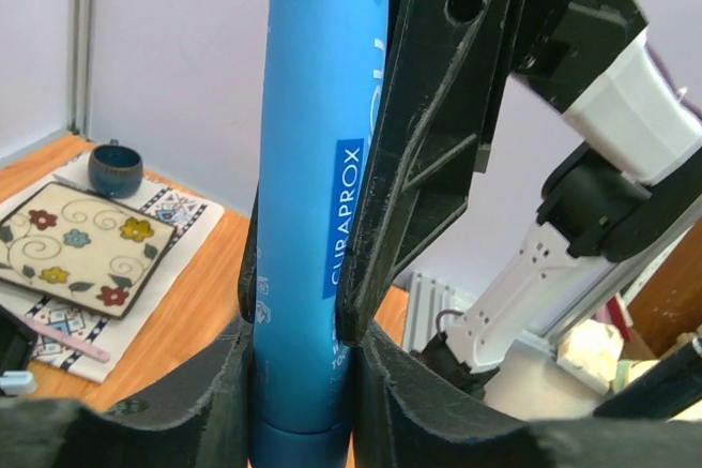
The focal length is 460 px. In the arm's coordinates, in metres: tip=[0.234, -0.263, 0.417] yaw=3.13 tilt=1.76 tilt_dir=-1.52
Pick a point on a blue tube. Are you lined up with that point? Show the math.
Blue tube: pixel (326, 32)
Going straight down, the gripper lands at: (303, 315)
Error right in the image ≈ -0.021 m, ignoring height (the point only appears right of the landing spot because of the viewpoint)
Error up in the image ≈ -0.012 m, ignoring height (the point only appears above the landing spot because of the viewpoint)
Image right, in the arm's axes = (cos(yaw), sin(yaw)) = (cos(3.13), sin(3.13)) = (-1.000, 0.012)
Image up, in the arm's axes = (-sin(yaw), cos(yaw)) = (-0.012, -1.000)
Move = error right · image right + error up · image up = -0.021 · (-1.000, 0.012) + (-0.012) · (-0.012, -1.000) = (0.021, 0.012) m
Target = tip + move = (0.234, -0.263) + (0.021, 0.012) = (0.255, -0.251) m
Length of the move = √(0.021² + 0.012²) = 0.024 m
Lined up (within 0.02 m)? 0.024 ≥ 0.02, so no
